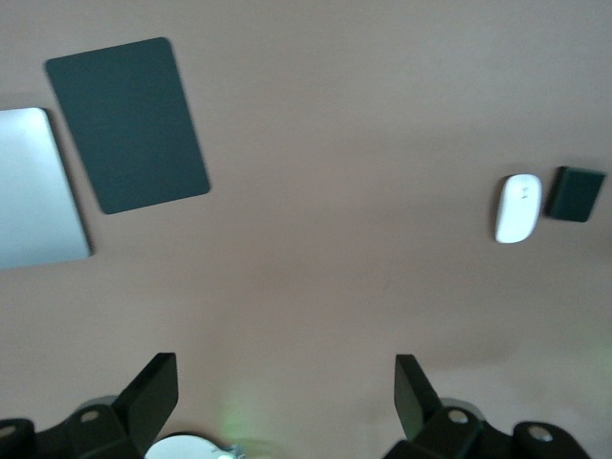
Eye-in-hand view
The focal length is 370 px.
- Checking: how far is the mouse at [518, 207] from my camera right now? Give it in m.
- 0.576 meters
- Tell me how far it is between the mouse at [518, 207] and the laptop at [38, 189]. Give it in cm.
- 70.3 centimeters
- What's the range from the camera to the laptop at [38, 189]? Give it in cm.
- 50.5 centimeters
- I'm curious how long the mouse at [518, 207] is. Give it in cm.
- 11.1 centimeters
